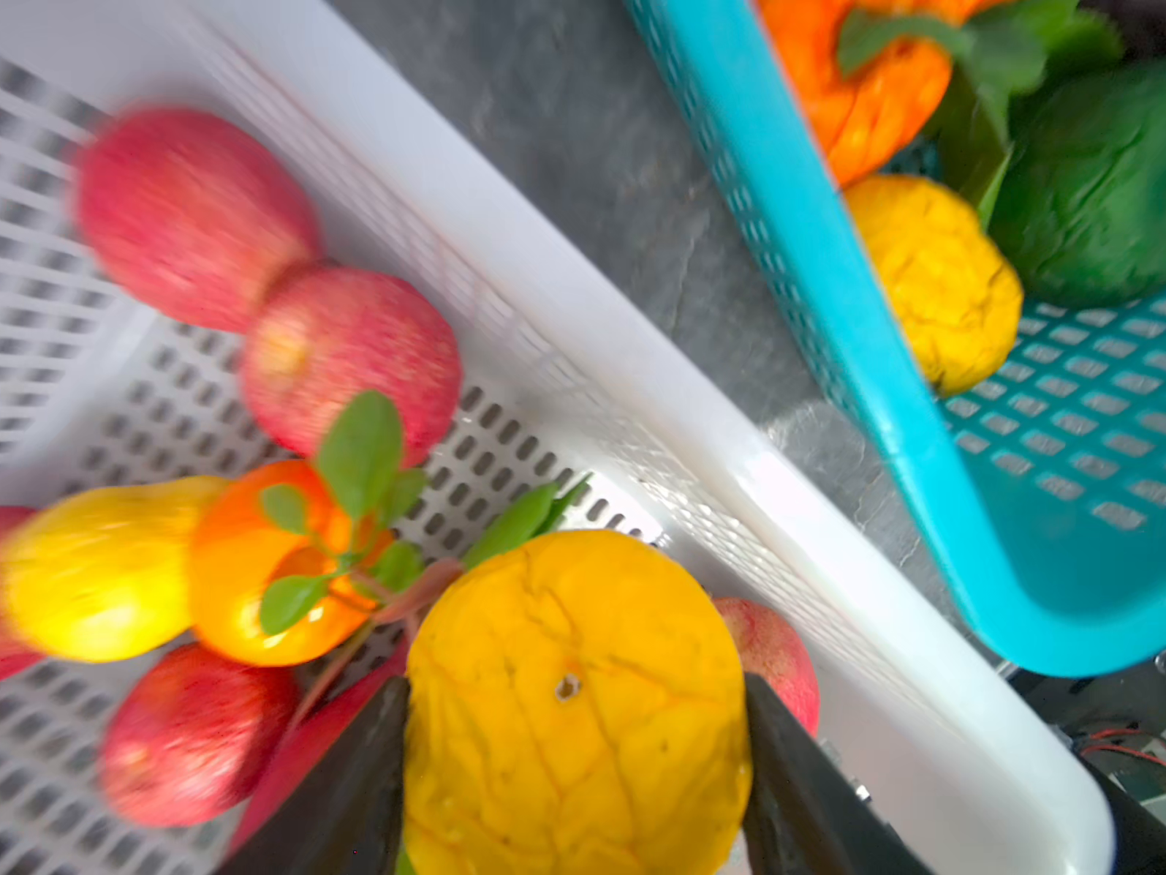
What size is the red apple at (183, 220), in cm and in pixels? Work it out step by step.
Real size ≈ 5.1 cm
Endpoints: (119, 283), (261, 145)
Size in pixels = sqrt((261 - 119)^2 + (283 - 145)^2) = 198 px
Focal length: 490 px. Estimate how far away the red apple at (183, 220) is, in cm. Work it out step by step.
Distance = focal length * real size / size in pixels = 490 * 5.1 / 198 = 12.6 cm
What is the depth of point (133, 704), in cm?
16.3
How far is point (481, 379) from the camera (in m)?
0.19
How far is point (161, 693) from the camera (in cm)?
16.3
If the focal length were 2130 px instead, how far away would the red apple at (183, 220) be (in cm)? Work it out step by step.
Distance = focal length * real size / size in pixels = 2130 * 5.1 / 198 = 54.9 cm
